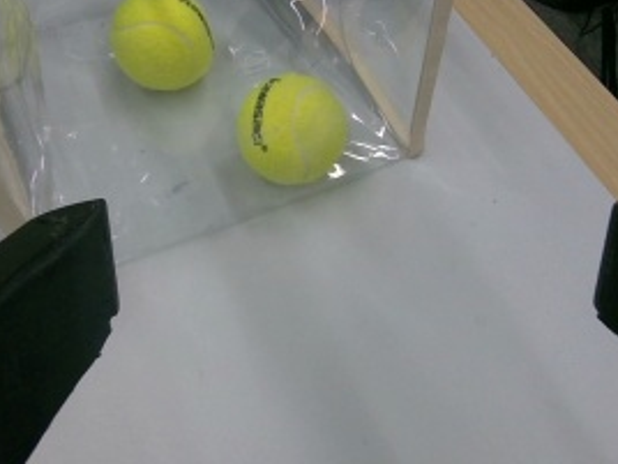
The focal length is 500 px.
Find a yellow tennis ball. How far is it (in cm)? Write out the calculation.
Location: (162, 42)
Edge pixels: (111, 36), (210, 36)
Span in the image = 210 − 111 = 99 px
Real span ≈ 6.2 cm
Depth = focal length × real span ÷ span in the image = 500 × 6.2 ÷ 99 = 31.3 cm
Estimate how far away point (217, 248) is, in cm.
29.5
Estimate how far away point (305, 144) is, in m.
0.285
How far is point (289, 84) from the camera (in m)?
0.282
